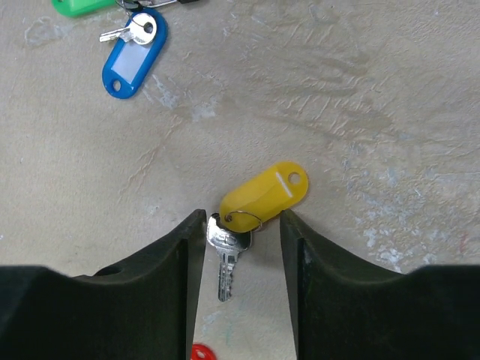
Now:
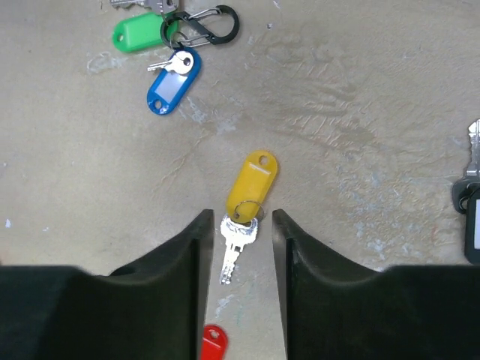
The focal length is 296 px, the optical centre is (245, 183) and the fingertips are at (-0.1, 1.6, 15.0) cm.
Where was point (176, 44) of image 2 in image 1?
[133, 4]
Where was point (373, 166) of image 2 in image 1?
[390, 159]
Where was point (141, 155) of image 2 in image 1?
[102, 149]
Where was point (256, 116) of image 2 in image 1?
[240, 98]
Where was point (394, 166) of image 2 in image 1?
[417, 160]
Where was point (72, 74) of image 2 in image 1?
[7, 48]
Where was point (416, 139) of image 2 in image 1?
[447, 125]
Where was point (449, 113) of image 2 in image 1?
out of view
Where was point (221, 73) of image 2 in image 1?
[194, 41]
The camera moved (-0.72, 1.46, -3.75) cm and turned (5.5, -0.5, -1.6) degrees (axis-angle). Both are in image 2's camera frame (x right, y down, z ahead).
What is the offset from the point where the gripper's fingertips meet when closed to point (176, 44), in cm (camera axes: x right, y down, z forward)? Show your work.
In image 1: (133, 4)
Lens distortion: small
Corrected for the turn = (133, 4) rotated by (-5.5, 0.5, 1.6) degrees = (146, 38)
Parallax in x = 146 − 176 = -30 px
Pixels from centre = 146 − 245 = -99 px
Depth = (focal length × move right − pixels from centre × move ahead) ÷ parallax = (296 × (-0.72) − (-99) × (-3.75)) ÷ (-30) = (-213.12 − 371.25) ÷ (-30) = -584.37 ÷ (-30) = 19.5 cm
Right of the camera ≈ -4.6 cm
Down from the camera ≈ -9.3 cm
From the fingertips = (right, down, depth) − fingertips = (-4.6, -9.3, 19.5) − (-0.1, 1.6, 15.0) = (-4.5, -10.9, 4.5) cm
Between the fingers? no
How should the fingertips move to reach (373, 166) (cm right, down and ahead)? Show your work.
In image 1: (390, 159)
Lens distortion: small
Corrected for the turn = (390, 159) rotated by (-5.5, 0.5, 1.6) degrees = (393, 192)
Parallax in y = 192 − 166 = 26 px
Pixels from centre = 192 − 183 = 9 px
Depth = (focal length × move down − pixels from centre × move ahead) ÷ parallax = (296 × 1.46 − 9 × (-3.75)) ÷ 26 = (432.16 − (-33.75)) ÷ 26 = 465.91 ÷ 26 = 17.9 cm
Right of the camera ≈ 7.9 cm
Down from the camera ≈ -1.1 cm
From the fingertips = (right, down, depth) − fingertips = (7.9, -1.1, 17.9) − (-0.1, 1.6, 15.0) = (8.0, -2.7, 2.9) cm
Between the fingers? no
